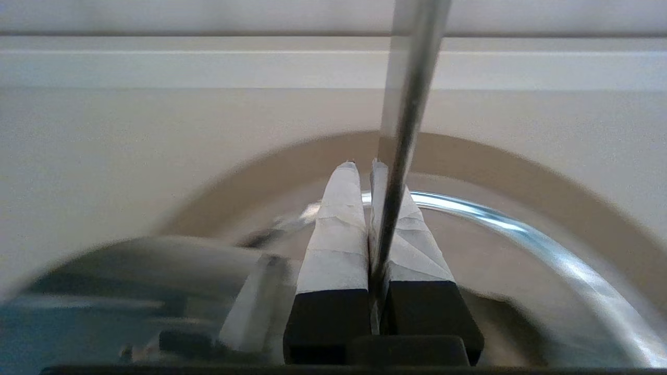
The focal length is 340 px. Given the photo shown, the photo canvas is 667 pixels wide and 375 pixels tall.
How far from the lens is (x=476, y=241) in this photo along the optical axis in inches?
6.49

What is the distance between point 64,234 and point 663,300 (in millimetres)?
295

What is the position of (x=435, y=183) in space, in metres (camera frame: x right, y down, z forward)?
(0.052, -0.004, 0.174)

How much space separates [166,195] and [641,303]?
9.36 inches

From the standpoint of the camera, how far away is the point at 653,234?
0.532 ft

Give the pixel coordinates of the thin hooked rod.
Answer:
[404, 135]

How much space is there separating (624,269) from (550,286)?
35 mm

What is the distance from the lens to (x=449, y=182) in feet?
0.570

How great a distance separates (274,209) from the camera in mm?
179

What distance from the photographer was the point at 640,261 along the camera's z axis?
15.5 centimetres

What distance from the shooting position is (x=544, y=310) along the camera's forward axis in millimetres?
151

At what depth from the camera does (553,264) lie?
15.8 cm

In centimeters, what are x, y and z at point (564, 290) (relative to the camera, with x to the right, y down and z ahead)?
(10.5, 4.5, 15.2)

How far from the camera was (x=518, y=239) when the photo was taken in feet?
0.538

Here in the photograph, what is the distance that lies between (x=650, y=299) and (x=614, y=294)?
0.014 meters
